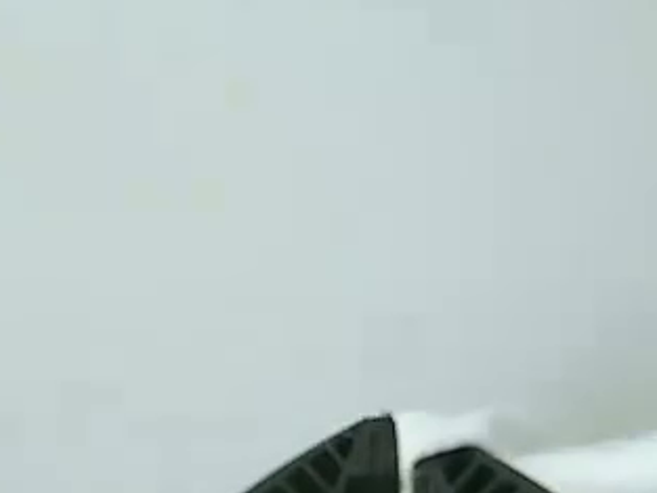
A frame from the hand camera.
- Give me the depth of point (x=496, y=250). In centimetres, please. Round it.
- About 47 cm from the camera.
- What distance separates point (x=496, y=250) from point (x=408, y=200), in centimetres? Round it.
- approx 5 cm
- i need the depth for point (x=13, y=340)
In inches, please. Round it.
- It's roughly 19 in from the lens.
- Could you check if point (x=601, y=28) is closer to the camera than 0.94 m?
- Yep
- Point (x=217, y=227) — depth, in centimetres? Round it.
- It's 46 cm away.
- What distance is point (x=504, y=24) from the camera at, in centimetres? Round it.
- It's about 44 cm away.
